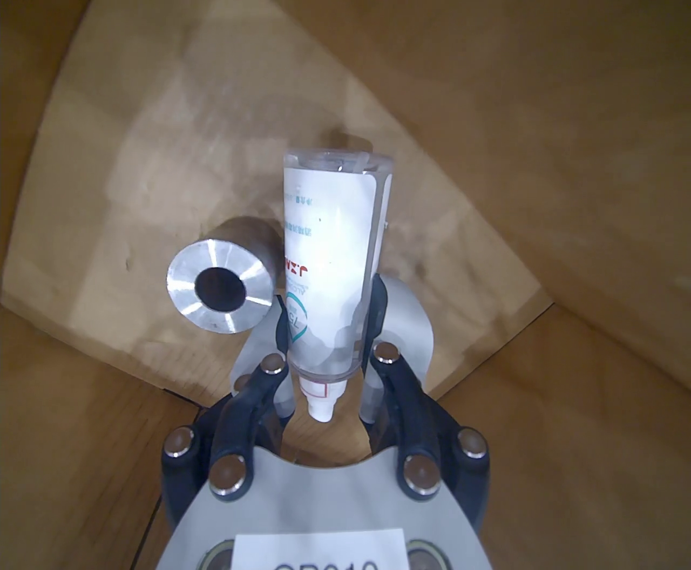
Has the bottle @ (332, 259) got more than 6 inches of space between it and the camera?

no

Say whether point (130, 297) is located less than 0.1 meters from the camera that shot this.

no

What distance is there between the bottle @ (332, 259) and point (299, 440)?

191 millimeters

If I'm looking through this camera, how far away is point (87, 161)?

125 millimeters

